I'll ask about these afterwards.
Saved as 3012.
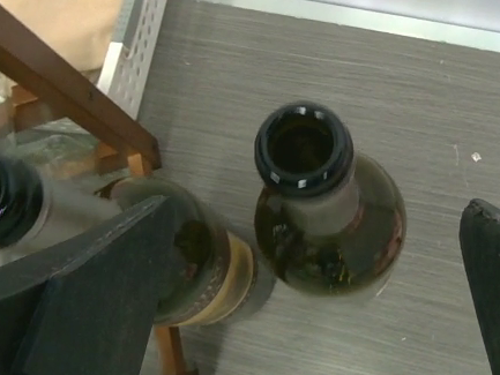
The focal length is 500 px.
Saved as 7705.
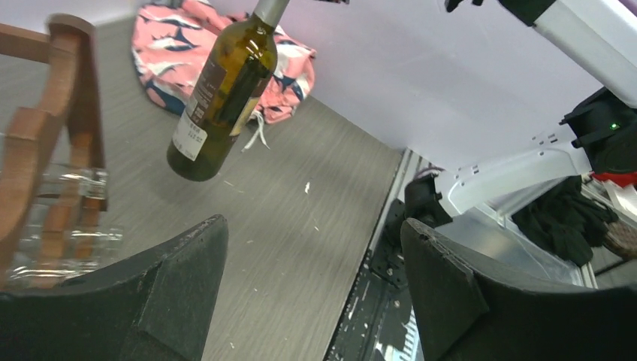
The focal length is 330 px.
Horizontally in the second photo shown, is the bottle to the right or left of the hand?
left
